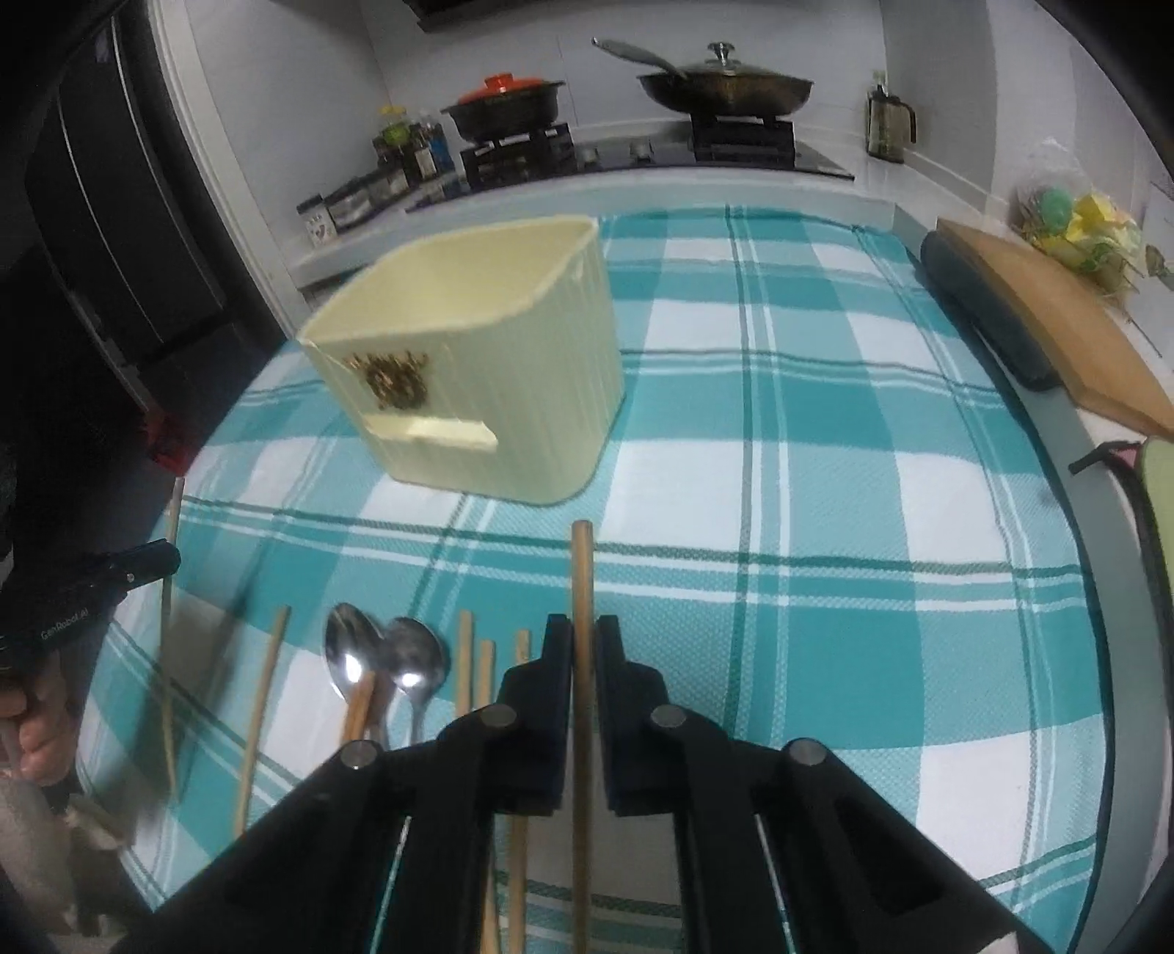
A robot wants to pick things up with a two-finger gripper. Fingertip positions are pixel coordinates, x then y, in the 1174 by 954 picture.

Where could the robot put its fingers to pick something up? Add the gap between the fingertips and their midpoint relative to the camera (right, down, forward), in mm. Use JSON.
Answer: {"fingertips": [[326, 679], [460, 650]], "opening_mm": 87, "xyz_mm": [-101, 84, 212]}

